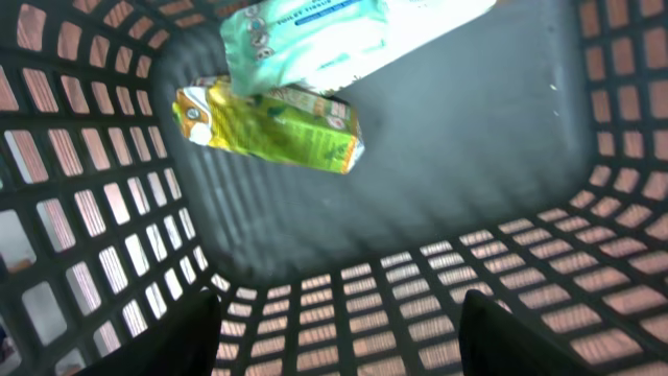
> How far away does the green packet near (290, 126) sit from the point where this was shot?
Approx. 23.9 centimetres
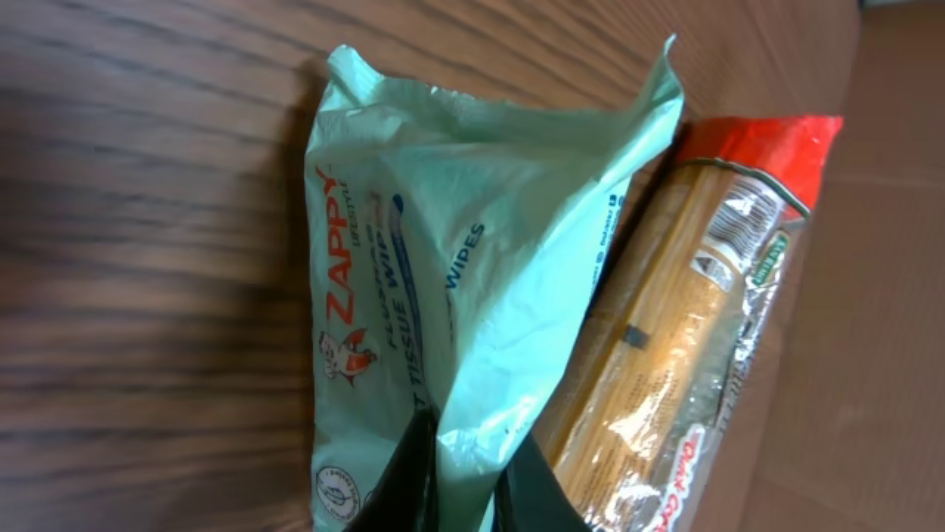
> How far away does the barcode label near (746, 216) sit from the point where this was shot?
Approx. 22.3 centimetres
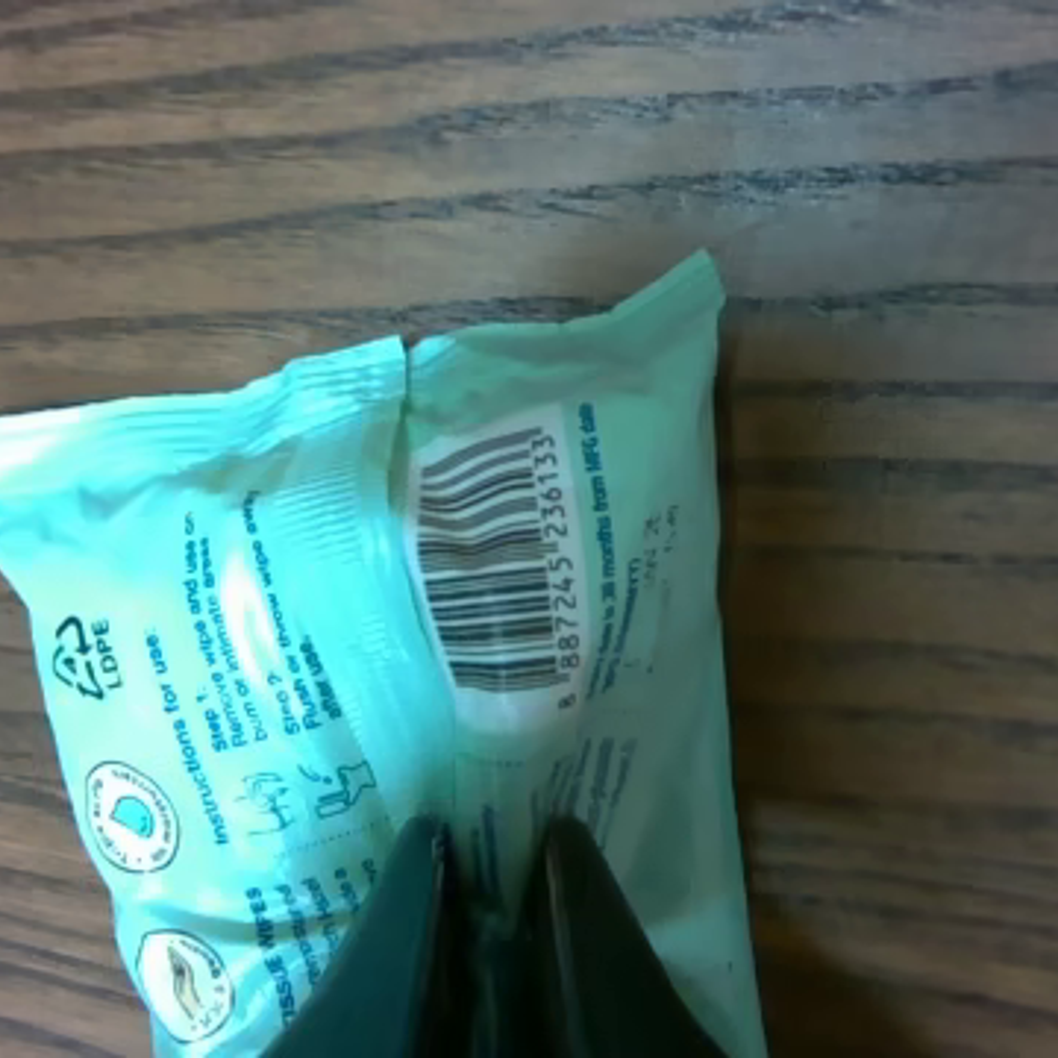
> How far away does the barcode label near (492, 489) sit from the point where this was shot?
Approx. 8.2 centimetres
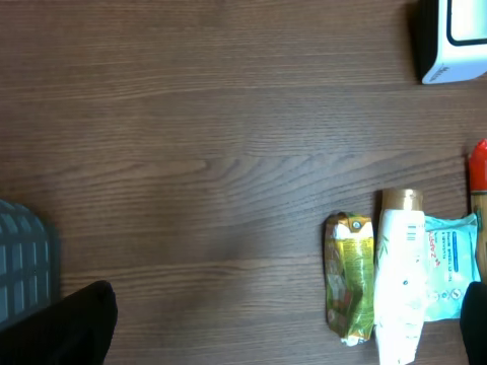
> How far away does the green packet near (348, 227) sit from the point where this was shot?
Approx. 36.2 centimetres
